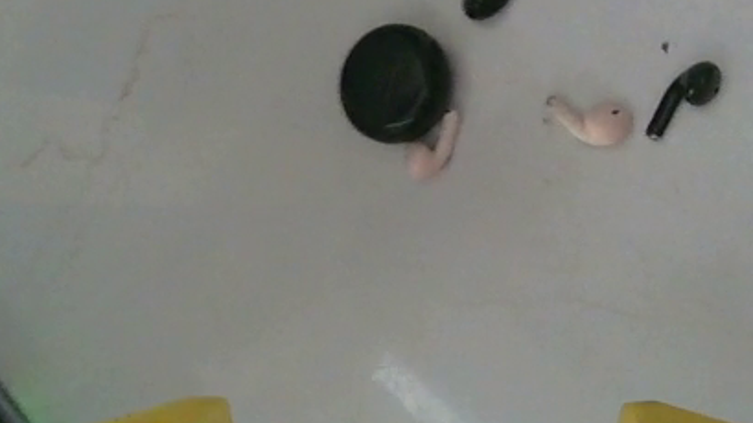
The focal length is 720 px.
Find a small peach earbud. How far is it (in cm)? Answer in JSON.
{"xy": [604, 127], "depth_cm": 26.4}
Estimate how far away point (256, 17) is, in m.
0.35
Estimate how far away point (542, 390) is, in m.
0.28
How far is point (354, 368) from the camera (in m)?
0.31
